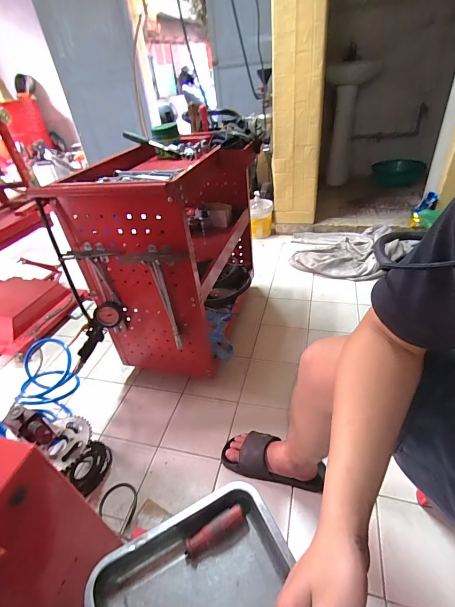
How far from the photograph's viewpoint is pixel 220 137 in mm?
960

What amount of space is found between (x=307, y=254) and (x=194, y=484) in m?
1.231

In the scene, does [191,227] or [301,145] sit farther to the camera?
[301,145]

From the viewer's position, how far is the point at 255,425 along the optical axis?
37.87 inches

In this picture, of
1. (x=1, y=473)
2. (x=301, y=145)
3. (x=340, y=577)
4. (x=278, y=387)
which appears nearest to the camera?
(x=340, y=577)

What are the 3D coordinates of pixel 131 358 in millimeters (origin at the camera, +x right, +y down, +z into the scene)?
(-332, 189, 1086)

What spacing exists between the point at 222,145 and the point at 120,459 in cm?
96.9

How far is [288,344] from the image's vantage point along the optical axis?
3.974ft

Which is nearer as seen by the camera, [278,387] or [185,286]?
[185,286]

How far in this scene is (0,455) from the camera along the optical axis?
39.4 centimetres

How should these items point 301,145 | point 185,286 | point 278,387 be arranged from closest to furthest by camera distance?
point 185,286 → point 278,387 → point 301,145

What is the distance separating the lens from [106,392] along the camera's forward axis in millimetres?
1128

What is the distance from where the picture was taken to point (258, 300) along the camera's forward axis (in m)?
1.387

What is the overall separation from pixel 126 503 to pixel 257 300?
87.2cm

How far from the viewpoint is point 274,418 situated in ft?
3.234

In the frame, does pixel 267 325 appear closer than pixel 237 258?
Yes

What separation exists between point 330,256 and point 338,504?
4.792 ft

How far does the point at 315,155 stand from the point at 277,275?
0.733 m

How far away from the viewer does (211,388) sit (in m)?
1.055

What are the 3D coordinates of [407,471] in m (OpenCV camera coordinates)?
(0.272, 0.253, 0.474)

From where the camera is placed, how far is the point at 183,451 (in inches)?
36.17

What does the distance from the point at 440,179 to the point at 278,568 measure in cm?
188.5

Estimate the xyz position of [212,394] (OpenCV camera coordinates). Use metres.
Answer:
(-0.049, 0.302, 1.042)
